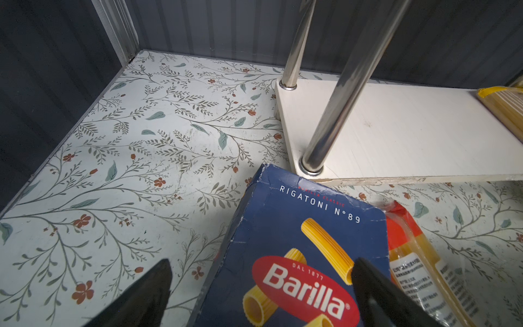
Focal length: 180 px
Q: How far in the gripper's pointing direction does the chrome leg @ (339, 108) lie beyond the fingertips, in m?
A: Looks like 0.088 m.
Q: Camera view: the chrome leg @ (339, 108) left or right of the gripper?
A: Right.
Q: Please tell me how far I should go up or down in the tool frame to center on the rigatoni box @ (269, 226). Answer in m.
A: Shift 0.041 m down.
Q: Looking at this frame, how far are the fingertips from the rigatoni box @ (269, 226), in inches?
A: Roughly 3.2 in.
